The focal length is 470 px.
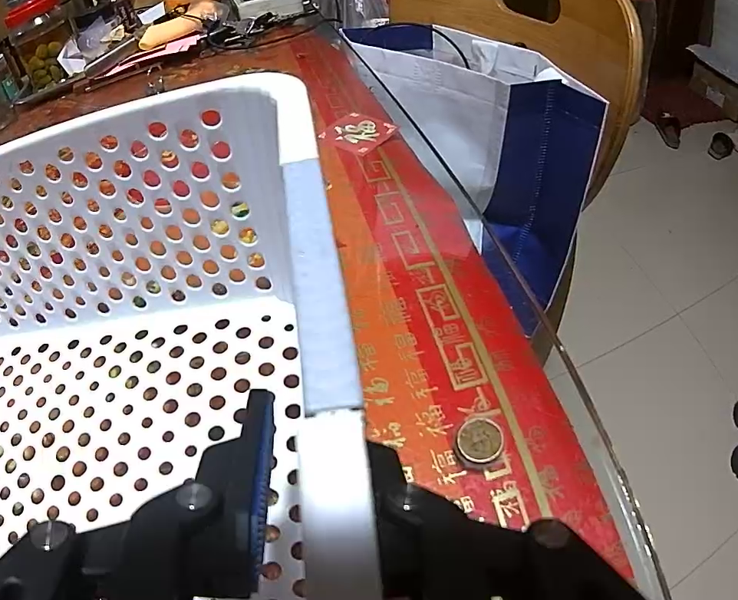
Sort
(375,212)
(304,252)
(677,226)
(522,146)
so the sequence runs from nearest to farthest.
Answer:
(304,252), (375,212), (522,146), (677,226)

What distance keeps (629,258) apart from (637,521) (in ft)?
4.517

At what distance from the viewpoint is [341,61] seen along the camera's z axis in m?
0.472

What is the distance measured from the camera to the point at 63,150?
164 mm

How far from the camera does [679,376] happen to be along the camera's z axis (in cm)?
106.1

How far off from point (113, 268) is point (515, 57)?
53.2 cm

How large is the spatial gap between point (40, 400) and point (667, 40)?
2.865 metres

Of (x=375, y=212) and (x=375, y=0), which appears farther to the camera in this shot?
(x=375, y=0)

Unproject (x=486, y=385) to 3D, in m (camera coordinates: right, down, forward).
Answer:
(0.056, 0.040, 0.217)

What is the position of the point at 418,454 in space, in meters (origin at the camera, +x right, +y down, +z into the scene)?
(0.023, 0.067, 0.196)

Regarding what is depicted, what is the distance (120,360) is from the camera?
0.707 feet

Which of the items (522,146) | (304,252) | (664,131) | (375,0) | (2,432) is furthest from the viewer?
(664,131)

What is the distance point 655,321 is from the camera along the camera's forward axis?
1.175 metres

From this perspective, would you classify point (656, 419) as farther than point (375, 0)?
Yes

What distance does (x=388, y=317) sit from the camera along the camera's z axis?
9.60 inches

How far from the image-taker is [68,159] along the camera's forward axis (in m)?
0.167

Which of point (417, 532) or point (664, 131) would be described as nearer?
point (417, 532)

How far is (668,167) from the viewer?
1642 millimetres

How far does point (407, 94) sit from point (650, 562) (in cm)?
48.3

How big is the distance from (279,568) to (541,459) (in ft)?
0.388

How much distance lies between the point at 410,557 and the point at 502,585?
18 millimetres

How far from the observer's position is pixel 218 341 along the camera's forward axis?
0.729 ft

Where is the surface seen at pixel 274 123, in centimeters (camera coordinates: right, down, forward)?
(-3.4, -6.5, 16.2)
